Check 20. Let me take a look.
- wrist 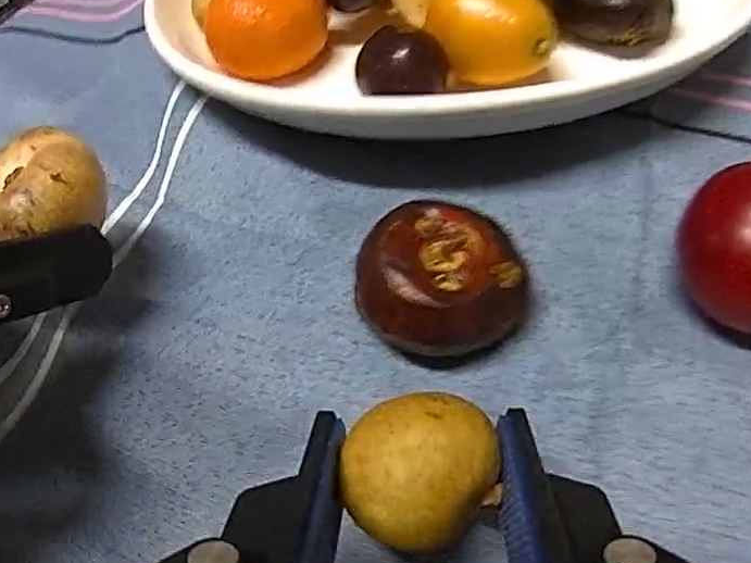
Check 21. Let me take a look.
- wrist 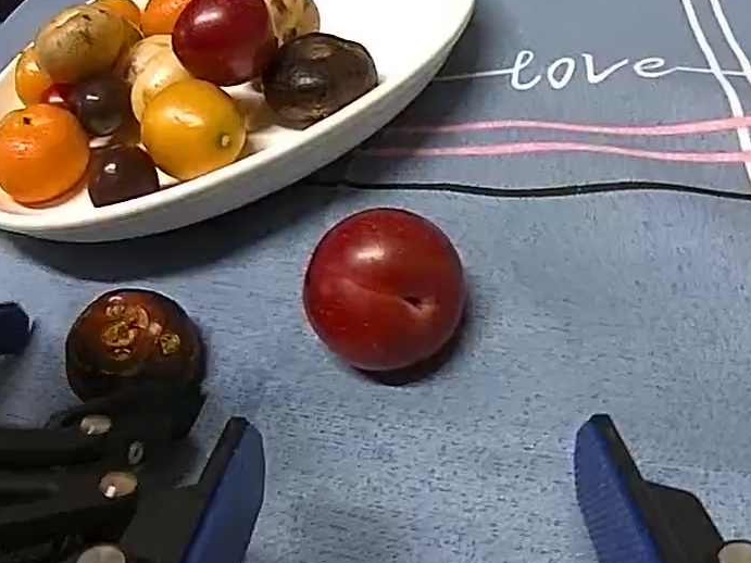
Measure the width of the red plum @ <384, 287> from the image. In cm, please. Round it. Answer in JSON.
{"answer_cm": 4}
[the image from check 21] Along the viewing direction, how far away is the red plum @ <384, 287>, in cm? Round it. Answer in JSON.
{"answer_cm": 16}
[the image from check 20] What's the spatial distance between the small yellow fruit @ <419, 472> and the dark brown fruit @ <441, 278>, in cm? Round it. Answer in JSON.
{"answer_cm": 6}
